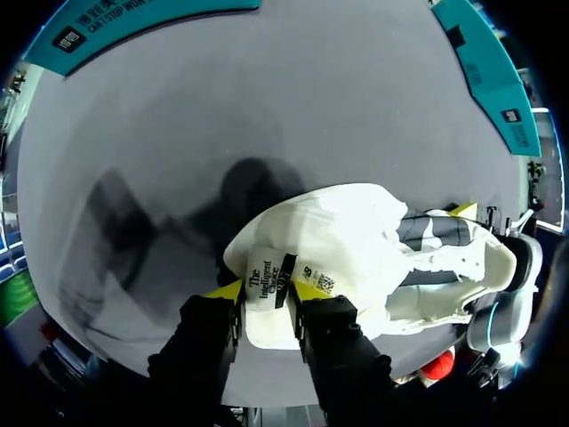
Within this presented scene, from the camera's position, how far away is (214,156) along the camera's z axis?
0.142m

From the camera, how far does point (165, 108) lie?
0.130 meters

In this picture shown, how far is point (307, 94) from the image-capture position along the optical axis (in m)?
0.138

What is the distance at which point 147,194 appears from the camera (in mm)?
142

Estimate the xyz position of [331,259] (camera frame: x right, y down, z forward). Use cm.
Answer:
(3.8, 3.3, 12.6)

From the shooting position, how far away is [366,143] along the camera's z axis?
0.489ft

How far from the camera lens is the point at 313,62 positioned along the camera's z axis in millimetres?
133

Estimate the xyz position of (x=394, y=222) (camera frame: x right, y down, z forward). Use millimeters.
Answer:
(108, 9, 150)

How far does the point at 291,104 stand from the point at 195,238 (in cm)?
14.1

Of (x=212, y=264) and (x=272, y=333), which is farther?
(x=212, y=264)

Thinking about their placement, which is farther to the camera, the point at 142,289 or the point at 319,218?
the point at 142,289

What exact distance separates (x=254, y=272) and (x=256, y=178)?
7.3cm

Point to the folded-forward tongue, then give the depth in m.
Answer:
(271, 266), 0.117 m

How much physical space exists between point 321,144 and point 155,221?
0.531 ft

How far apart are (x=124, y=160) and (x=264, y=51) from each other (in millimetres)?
171

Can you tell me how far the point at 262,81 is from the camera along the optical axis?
134 mm

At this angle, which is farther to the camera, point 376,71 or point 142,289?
point 142,289

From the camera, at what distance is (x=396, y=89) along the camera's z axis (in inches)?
5.55
